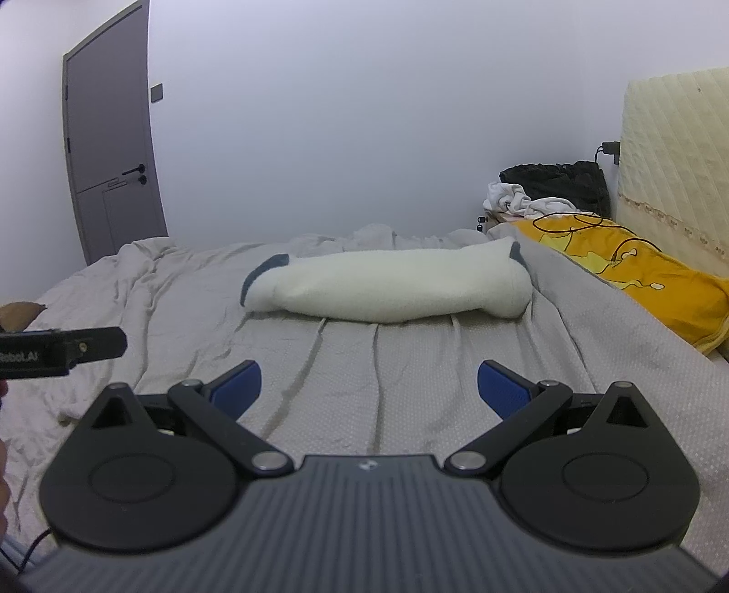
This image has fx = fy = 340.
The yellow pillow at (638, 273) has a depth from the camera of 36.6 centimetres.
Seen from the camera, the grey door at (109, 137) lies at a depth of 143.8 centimetres.
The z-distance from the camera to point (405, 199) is 131.5 centimetres.
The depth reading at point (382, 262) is 48.1 centimetres.
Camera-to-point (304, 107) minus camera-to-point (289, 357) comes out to 80.3 centimetres.
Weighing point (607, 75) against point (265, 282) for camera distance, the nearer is point (265, 282).
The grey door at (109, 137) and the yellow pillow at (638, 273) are 240.3 centimetres apart.
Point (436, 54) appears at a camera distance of 105.0 centimetres.
